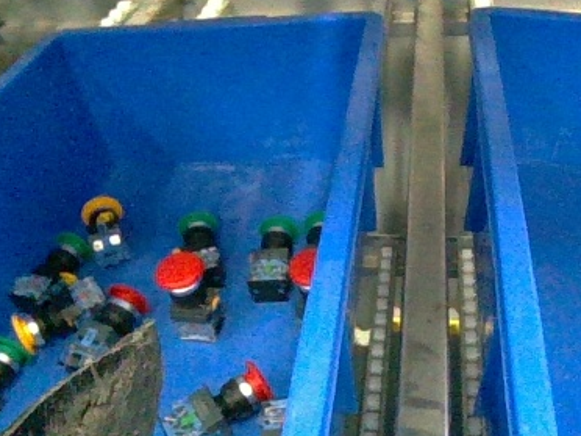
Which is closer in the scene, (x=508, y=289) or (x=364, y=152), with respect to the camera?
(x=508, y=289)

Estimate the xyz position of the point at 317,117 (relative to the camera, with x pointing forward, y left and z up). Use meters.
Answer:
(0.691, -0.031, 0.111)

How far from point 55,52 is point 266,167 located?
0.823 ft

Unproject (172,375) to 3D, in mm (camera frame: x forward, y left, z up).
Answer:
(520, 95, -128)

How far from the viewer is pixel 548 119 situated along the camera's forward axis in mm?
645

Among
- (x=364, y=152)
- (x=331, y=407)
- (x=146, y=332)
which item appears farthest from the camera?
(x=364, y=152)

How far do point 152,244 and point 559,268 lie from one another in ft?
1.315

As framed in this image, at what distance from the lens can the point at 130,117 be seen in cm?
73.3

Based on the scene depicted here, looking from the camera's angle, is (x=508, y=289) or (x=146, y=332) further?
(x=508, y=289)

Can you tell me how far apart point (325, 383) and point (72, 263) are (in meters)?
0.397

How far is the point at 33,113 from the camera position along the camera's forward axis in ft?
2.059

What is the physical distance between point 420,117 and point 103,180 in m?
0.378

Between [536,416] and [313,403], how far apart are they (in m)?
0.098

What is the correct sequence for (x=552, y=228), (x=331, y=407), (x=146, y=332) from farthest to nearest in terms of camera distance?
(x=552, y=228)
(x=331, y=407)
(x=146, y=332)

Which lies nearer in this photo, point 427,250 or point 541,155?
point 427,250

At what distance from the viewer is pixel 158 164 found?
758 millimetres

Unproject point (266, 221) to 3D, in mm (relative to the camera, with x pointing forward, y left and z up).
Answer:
(610, 22, -3)

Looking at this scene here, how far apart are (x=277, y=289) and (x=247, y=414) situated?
120mm

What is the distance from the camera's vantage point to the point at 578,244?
586 mm

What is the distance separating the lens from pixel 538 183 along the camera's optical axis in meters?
0.665

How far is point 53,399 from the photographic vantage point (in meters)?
0.083

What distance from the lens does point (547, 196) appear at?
0.646 metres

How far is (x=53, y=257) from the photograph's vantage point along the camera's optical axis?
2.025 feet
